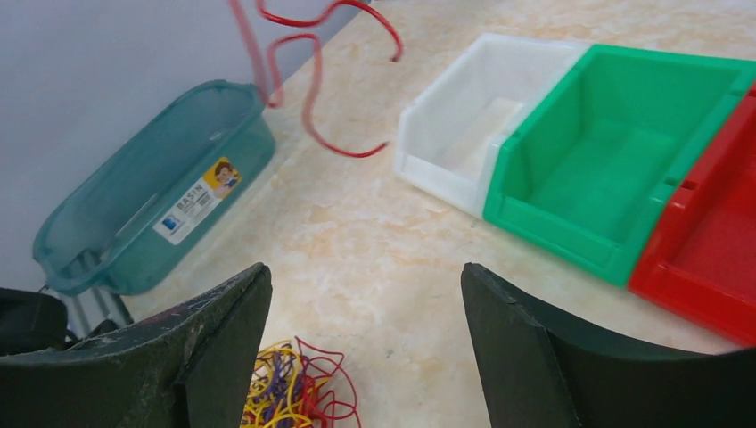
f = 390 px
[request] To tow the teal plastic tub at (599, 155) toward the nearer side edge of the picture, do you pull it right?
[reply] Yes.
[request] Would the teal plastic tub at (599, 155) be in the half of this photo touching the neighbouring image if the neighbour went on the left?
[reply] No.
